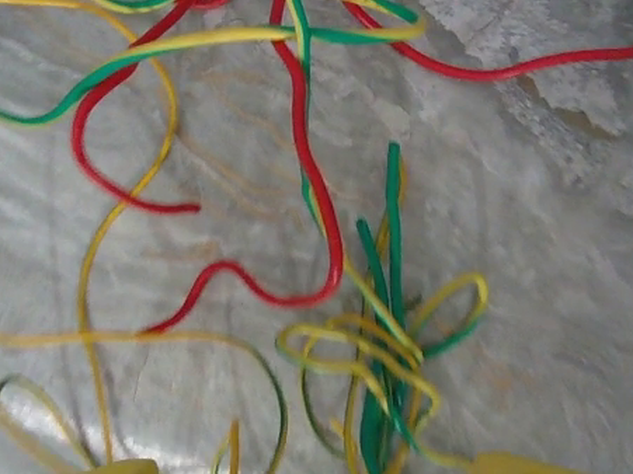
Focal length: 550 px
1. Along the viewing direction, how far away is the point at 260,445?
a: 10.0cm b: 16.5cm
b
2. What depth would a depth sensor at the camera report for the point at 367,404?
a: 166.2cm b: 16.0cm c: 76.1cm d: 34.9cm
b
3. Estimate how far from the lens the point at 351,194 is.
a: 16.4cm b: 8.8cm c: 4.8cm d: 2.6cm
a
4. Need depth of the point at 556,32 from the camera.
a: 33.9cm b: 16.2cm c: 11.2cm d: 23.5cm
b
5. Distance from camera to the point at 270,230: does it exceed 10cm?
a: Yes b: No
a
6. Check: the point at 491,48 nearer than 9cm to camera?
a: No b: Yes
a
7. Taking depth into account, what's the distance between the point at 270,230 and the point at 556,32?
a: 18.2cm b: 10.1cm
b
